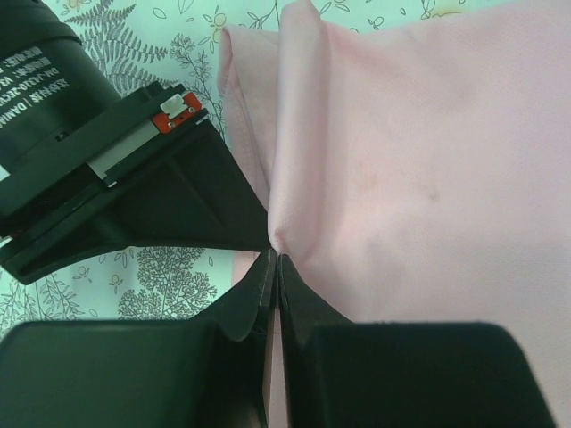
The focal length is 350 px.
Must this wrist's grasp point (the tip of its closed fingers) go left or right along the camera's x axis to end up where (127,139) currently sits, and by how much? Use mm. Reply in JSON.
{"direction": "left", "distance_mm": 56}

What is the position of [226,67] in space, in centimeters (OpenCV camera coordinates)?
(-3.1, -8.9, 20.7)

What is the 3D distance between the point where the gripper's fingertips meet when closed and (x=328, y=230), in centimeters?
4.0

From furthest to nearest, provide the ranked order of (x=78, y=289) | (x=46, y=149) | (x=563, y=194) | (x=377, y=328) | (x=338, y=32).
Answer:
(x=78, y=289) > (x=338, y=32) > (x=563, y=194) > (x=46, y=149) > (x=377, y=328)

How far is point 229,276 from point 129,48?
0.17 metres

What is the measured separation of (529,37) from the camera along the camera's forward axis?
162 millimetres

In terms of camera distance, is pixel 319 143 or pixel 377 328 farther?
pixel 319 143

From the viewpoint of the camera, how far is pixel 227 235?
17.7 centimetres

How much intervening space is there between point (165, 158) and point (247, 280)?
2.73 inches

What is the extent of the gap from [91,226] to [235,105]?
0.345ft

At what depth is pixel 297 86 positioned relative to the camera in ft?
0.56

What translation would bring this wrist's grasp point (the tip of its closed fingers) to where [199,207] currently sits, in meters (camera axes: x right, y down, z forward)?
(-0.036, -0.023, 0.018)

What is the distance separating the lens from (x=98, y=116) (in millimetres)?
127

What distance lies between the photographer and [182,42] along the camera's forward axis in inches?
8.94

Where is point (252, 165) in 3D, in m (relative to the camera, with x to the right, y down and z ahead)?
(-0.015, -0.030, 0.201)

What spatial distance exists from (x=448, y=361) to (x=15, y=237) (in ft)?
0.49

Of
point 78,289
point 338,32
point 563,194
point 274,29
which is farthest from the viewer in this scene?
point 78,289

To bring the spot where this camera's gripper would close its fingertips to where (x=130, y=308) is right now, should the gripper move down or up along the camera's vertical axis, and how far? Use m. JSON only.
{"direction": "down", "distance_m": 0.043}

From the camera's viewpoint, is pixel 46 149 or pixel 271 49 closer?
pixel 46 149

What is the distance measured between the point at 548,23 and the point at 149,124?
184mm

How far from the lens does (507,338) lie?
33mm

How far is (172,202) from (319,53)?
4.07 inches

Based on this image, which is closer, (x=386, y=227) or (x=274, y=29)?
(x=386, y=227)

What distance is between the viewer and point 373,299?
172 mm

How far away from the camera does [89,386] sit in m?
0.03

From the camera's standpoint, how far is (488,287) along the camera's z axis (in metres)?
0.16

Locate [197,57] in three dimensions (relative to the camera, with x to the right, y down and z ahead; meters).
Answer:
(-0.052, -0.103, 0.223)
